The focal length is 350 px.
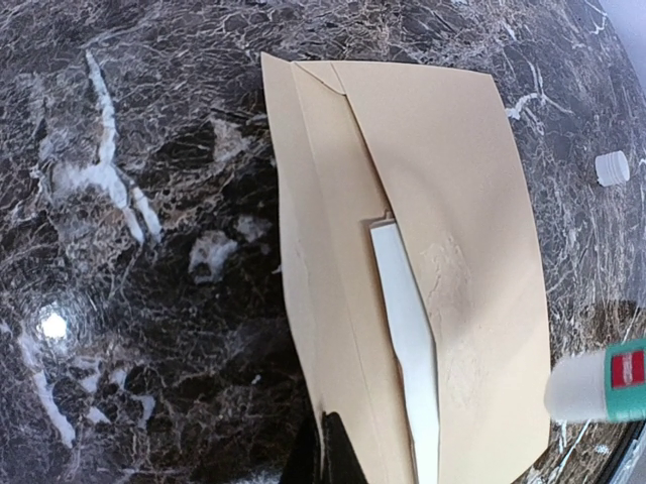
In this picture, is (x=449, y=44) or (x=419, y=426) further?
(x=449, y=44)

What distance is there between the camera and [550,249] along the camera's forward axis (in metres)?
0.161

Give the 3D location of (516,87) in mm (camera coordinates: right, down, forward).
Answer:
(117, -90, 163)

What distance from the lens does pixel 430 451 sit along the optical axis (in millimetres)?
119

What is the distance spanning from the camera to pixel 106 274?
8.8 centimetres

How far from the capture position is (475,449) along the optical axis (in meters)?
0.128

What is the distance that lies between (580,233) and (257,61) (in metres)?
0.210

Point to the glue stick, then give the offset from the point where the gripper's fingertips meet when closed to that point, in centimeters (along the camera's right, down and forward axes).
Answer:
[598,379], offset (7.5, -1.7, -2.5)

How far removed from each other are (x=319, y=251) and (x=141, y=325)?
5.9cm

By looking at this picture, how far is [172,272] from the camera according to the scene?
3.75 inches

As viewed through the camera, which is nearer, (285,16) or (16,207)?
(16,207)

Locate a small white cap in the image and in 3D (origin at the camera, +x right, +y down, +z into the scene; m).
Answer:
(613,167), at (0.217, -0.055, 0.182)

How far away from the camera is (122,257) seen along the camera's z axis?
3.55 inches

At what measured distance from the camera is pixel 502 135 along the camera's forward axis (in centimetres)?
15.0

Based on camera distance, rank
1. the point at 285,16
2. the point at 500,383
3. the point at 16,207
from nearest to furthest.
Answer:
1. the point at 16,207
2. the point at 285,16
3. the point at 500,383

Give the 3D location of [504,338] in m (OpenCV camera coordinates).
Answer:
(0.086, 0.043, 0.138)

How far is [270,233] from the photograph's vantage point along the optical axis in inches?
4.20

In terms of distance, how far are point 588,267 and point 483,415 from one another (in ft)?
0.430

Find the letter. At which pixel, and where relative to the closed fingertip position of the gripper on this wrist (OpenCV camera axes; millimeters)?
(406, 334), offset (30, -22, 25)

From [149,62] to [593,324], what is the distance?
28.4cm
